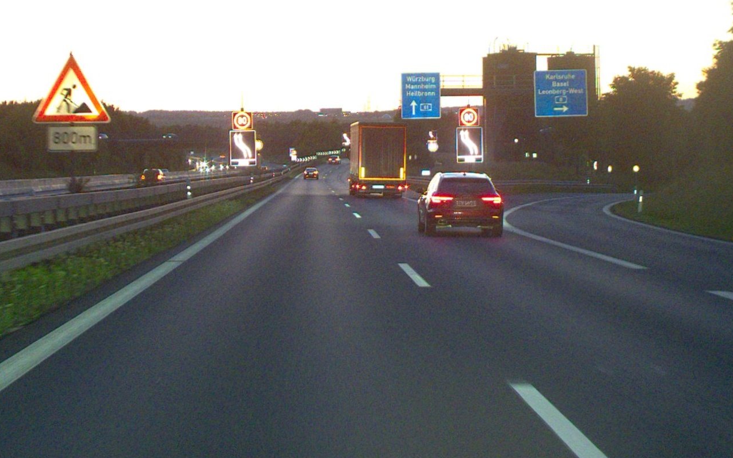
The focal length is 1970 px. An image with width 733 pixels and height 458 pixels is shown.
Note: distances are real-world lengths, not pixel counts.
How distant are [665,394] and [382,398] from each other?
1985 millimetres

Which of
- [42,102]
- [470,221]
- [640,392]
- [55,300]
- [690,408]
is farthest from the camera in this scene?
[470,221]

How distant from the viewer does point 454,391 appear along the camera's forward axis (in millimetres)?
13394

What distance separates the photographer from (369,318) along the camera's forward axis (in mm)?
19629

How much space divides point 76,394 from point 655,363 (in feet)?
16.5

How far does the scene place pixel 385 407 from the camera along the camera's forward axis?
1248 centimetres

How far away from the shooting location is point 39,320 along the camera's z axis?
63.0 feet

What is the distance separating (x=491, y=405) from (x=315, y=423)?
1435mm

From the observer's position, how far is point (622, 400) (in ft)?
42.4

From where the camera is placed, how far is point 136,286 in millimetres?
24300

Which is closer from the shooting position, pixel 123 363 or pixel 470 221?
pixel 123 363

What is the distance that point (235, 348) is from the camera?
16495 millimetres

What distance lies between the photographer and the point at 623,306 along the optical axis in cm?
2179

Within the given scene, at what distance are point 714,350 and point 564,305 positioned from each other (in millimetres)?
4988

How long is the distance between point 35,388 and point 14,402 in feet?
2.83

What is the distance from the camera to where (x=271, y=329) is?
18.3 m

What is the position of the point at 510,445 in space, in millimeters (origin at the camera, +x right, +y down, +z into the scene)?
(785, 1176, 10812)

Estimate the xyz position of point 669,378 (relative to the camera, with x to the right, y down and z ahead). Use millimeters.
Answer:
(2210, 1081, 14421)

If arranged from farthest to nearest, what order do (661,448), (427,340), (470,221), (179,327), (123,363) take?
1. (470,221)
2. (179,327)
3. (427,340)
4. (123,363)
5. (661,448)

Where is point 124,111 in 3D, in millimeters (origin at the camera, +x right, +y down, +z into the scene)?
(-3696, -1780, 30015)

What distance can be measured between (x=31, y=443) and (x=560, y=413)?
3324mm

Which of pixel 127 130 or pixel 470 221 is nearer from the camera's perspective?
pixel 127 130

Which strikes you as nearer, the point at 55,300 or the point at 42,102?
the point at 55,300
